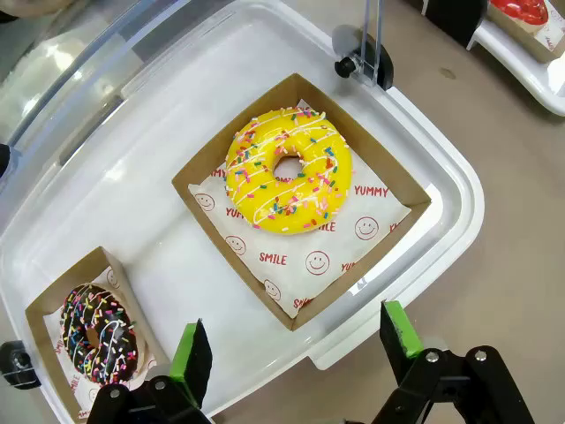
(1) Let me know the depth of the surface at [419, 195]. Report lengths in cm.
Solution: 20.7
(2) Find a sprinkled donut. Give the pixel, then the depth in cm.
Solution: [98, 334], 21.8 centimeters
(3) Any box in view? Return a boolean.
Solution: True
(4) What's the distance from my viewpoint to the surface at [274, 146] (cm)?
Solution: 22.1
